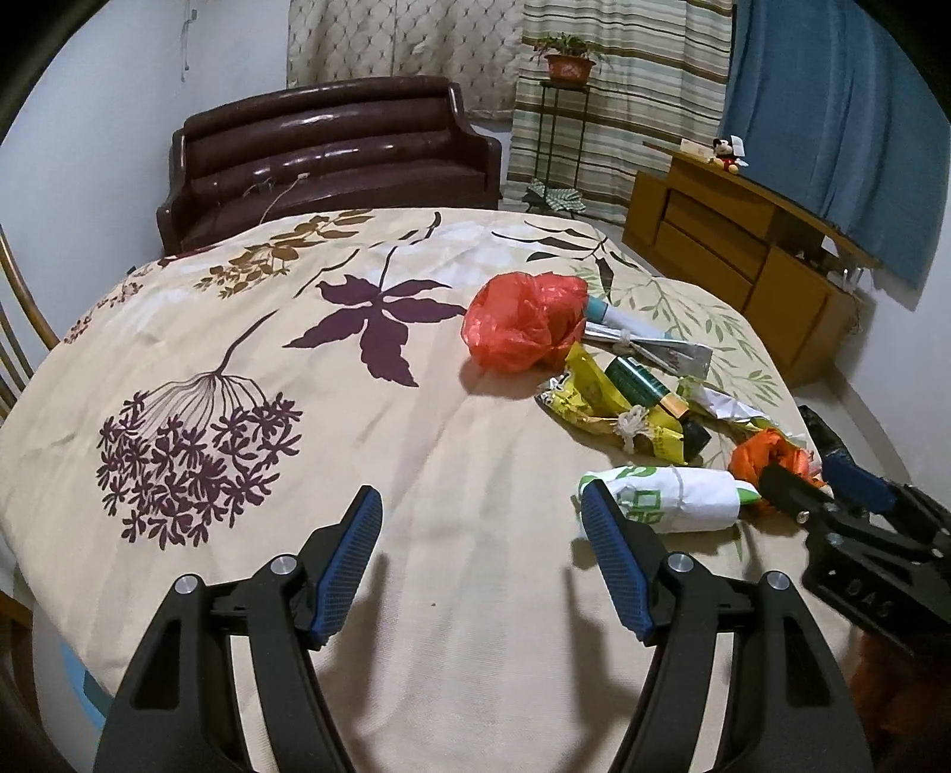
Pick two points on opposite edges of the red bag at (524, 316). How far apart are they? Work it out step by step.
Real size ≈ 5.3 cm
Edges: (523, 370), (525, 274)
Size in pixels = √((525 - 523)² + (370 - 274)²) = 96 px
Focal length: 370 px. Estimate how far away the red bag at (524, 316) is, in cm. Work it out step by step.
Distance = focal length · real size / size in pixels = 370 · 5.3 / 96 = 20.4 cm
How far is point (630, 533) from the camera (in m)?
0.086
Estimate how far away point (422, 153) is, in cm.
188.0
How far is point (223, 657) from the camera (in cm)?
5.2
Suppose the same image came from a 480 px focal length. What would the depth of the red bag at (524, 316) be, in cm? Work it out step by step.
Distance = focal length · real size / size in pixels = 480 · 5.3 / 96 = 26.5 cm
